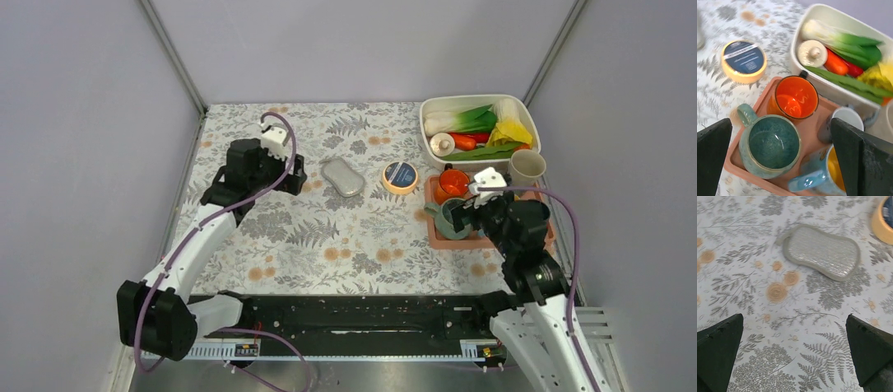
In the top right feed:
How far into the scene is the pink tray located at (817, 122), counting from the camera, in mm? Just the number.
417

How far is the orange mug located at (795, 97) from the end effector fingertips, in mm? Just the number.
250

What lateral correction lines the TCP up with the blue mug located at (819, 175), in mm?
right: 56

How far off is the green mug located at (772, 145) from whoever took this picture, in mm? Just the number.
360

